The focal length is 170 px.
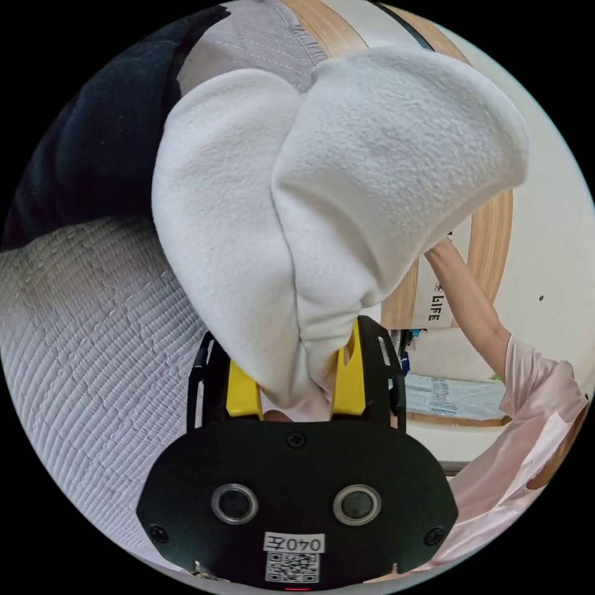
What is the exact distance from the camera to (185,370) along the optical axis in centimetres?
11.0

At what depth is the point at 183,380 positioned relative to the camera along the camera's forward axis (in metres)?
0.108

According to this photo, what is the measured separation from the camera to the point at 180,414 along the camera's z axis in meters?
0.103
